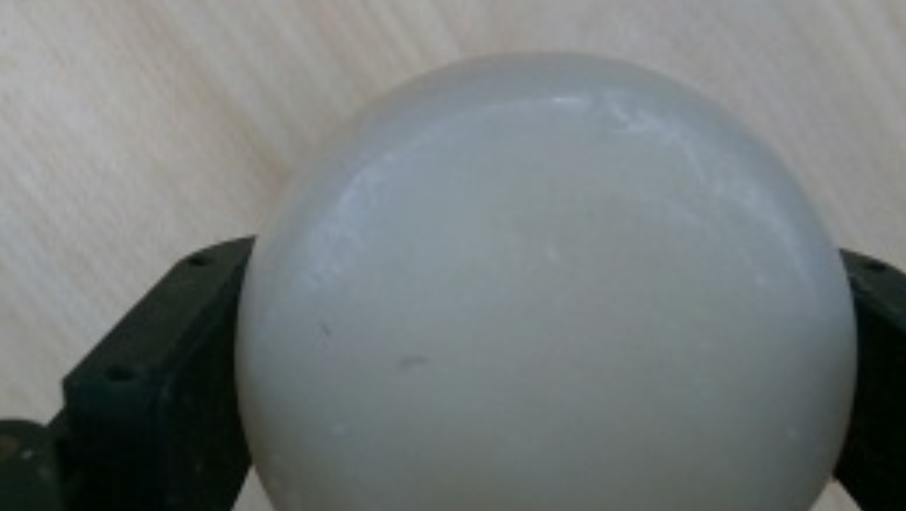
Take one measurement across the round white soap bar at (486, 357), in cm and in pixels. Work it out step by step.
Real size ≈ 5.8 cm
Edges: (239, 357), (851, 357)
Size in the image = 851 − 239 = 612 px
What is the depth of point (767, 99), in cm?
15.6
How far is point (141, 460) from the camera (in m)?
0.065
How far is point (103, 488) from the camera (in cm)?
6.6
